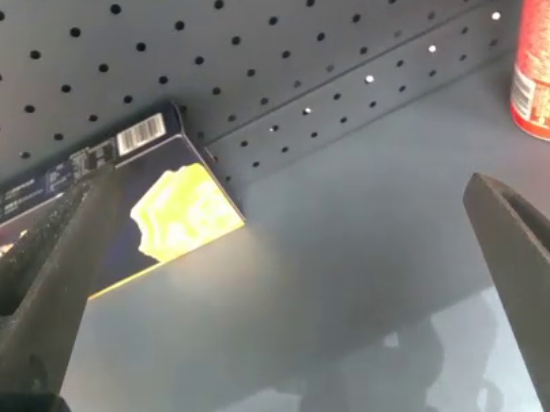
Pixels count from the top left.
In this image, the depth of the spot at pixel (270,305) is roughly 29.8 centimeters.
The camera sees the spot at pixel (452,180) at a depth of 31.1 centimeters.
Of the spot at pixel (29,346) and the spot at pixel (243,125), nearest the camera position is the spot at pixel (29,346).
Looking through the camera, the spot at pixel (104,113) is about 27.4 centimeters away.
In this image, the depth of the spot at pixel (236,142) is roughly 32.7 centimeters.
